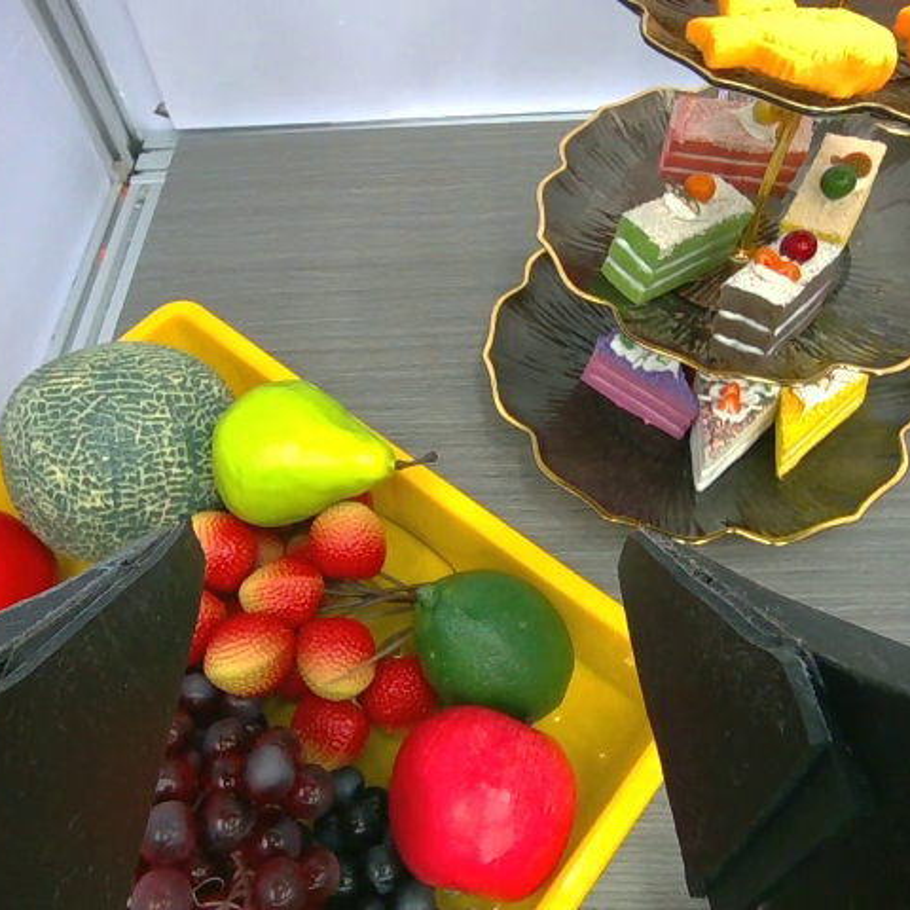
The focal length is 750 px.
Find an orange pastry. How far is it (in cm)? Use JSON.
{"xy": [829, 52], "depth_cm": 22.2}
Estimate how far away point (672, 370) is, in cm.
41.2
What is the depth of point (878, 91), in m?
0.222
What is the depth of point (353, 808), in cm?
32.3
